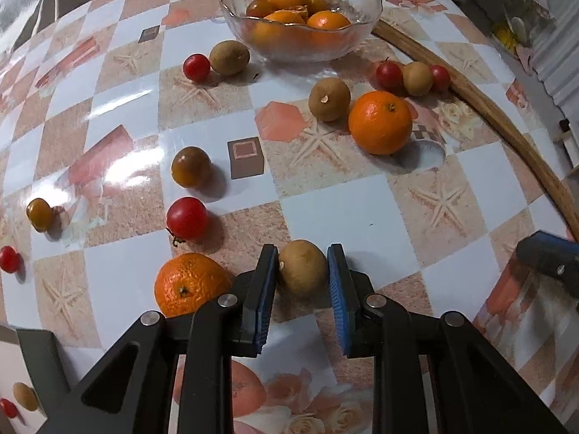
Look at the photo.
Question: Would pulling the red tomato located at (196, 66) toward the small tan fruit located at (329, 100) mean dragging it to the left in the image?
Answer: no

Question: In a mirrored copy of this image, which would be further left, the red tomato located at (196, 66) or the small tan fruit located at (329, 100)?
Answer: the small tan fruit

